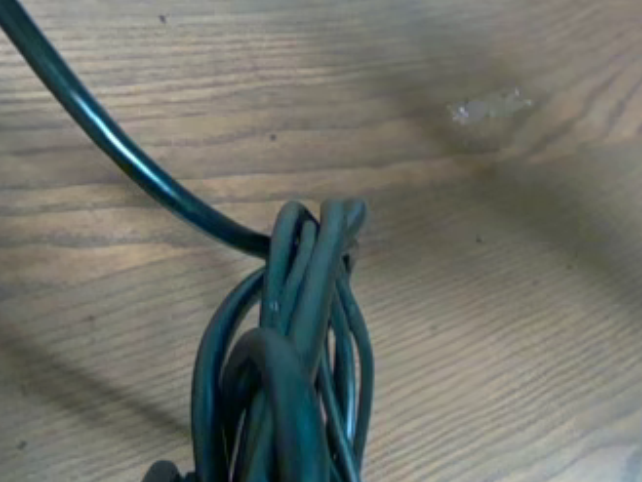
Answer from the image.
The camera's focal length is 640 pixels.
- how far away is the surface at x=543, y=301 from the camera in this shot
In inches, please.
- 15.3 inches
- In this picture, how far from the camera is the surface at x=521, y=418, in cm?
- 34.2 centimetres
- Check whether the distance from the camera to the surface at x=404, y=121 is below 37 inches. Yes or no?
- Yes
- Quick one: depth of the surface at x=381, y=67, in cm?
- 40.2 centimetres
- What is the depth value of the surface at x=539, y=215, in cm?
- 41.9 centimetres
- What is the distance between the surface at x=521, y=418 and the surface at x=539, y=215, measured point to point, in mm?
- 136 millimetres
